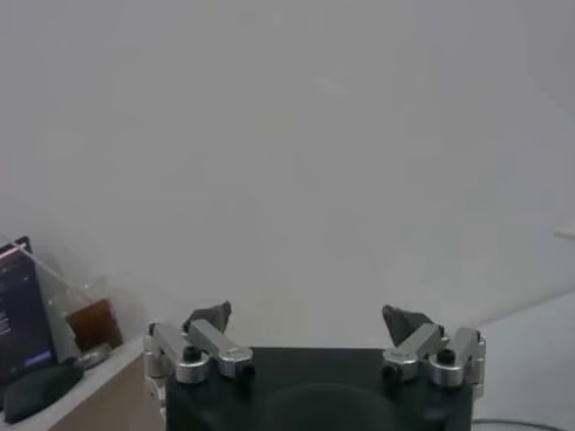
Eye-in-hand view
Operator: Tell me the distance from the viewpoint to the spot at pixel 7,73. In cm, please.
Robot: 70.5 cm
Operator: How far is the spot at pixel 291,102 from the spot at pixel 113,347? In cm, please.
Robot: 50.9 cm
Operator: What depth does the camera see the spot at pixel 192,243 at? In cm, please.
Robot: 68.2 cm
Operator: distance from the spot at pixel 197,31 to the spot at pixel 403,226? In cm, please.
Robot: 47.2 cm
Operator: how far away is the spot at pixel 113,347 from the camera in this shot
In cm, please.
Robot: 65.4 cm
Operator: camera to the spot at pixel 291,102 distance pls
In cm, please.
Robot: 63.4 cm
